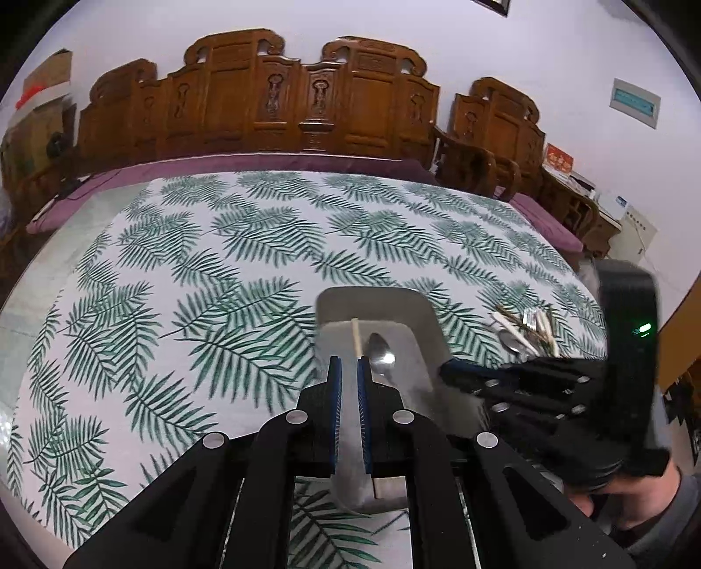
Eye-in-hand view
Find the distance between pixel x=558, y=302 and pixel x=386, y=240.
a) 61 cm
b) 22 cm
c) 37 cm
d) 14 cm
c
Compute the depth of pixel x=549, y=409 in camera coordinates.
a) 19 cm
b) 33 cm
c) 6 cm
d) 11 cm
d
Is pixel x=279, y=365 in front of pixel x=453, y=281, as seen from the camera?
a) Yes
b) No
a
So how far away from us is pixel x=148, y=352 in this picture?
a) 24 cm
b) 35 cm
a
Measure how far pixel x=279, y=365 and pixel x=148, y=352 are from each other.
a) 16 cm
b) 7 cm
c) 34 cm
a
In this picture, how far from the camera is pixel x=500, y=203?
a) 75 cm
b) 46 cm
a
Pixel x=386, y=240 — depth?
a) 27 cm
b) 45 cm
b
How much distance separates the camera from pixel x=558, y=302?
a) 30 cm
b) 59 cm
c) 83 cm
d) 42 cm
d
